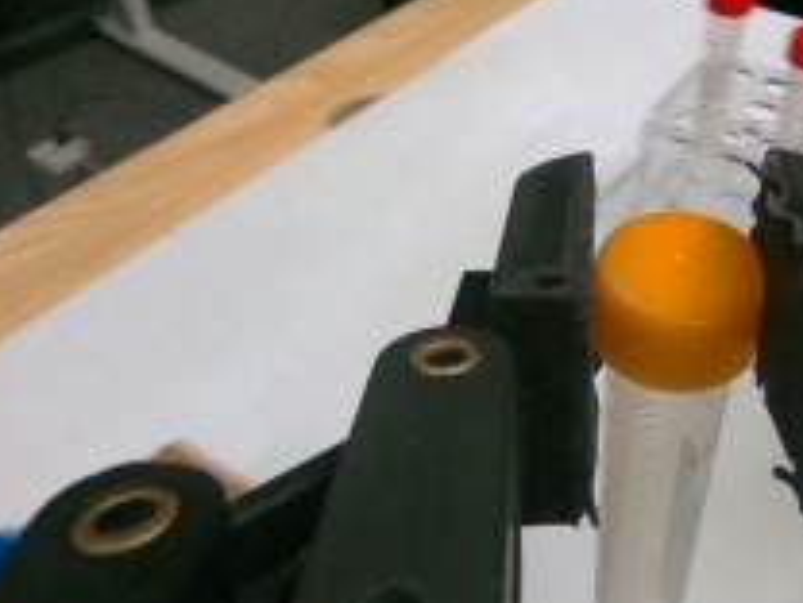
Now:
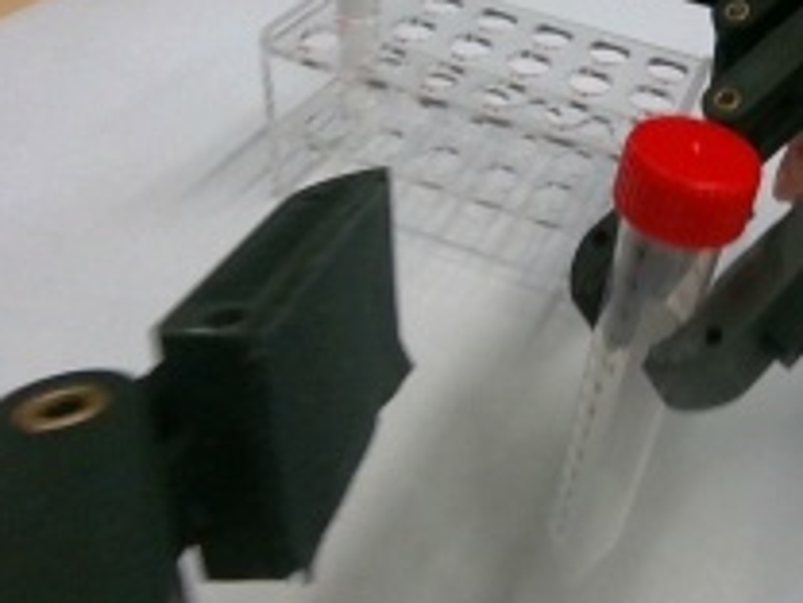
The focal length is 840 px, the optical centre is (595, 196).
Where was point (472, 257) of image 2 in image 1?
hidden
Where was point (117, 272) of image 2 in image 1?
hidden
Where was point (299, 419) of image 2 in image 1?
on the gripper
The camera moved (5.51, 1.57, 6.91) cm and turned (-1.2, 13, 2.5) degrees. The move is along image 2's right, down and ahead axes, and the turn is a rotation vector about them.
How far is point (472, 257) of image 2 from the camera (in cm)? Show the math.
Same point in image 1: hidden, so can't triangulate
Depth ≈ 33.0 cm
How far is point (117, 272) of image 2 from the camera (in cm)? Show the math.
Same point in image 1: hidden, so can't triangulate
Depth ≈ 29.6 cm
